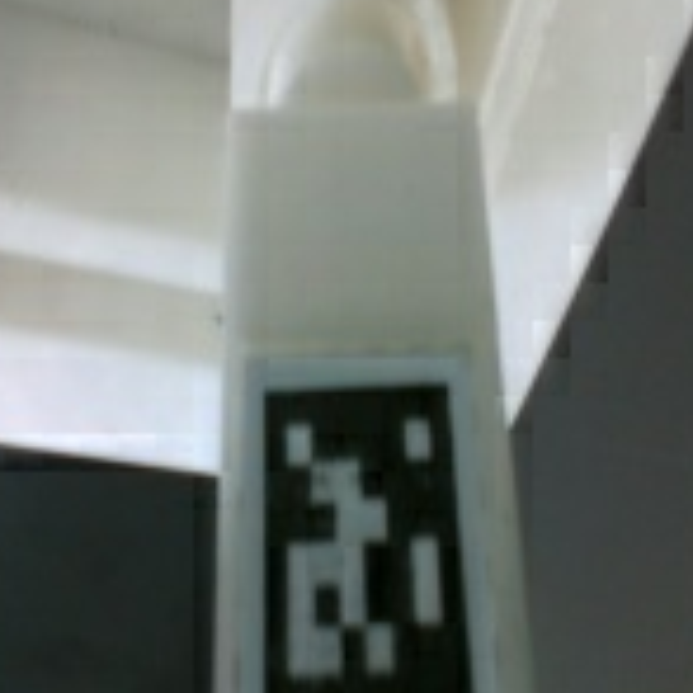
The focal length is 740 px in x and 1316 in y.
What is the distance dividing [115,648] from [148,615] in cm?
1.8

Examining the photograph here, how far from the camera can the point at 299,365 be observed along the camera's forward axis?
0.073m

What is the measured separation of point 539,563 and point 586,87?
0.460 feet

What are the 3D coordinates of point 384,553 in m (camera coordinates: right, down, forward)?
(0.004, 0.011, 0.069)

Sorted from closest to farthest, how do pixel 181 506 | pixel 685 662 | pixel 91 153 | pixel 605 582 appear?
1. pixel 91 153
2. pixel 181 506
3. pixel 605 582
4. pixel 685 662

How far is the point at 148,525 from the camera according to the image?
0.213 meters

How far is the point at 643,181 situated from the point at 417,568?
11.6cm

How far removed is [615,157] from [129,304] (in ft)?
0.268

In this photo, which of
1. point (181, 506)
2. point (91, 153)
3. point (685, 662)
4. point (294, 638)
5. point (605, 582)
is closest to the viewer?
point (294, 638)

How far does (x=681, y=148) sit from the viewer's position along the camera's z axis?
6.36 inches

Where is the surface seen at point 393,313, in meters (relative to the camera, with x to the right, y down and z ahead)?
(0.005, -0.002, 0.076)

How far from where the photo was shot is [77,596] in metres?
0.229

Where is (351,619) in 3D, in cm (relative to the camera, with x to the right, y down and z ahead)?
(0.0, 1.4, 6.8)

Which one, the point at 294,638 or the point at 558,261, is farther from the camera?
the point at 558,261

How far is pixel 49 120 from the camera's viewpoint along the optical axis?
4.86 inches

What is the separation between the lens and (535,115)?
116 millimetres

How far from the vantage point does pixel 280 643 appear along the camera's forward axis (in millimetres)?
67

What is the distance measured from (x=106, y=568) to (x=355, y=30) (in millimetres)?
152

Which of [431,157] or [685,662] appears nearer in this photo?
[431,157]

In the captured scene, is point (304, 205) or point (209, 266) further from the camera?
point (209, 266)

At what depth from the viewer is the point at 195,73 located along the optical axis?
137 mm

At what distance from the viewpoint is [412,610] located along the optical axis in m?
0.068

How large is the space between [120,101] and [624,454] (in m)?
0.150
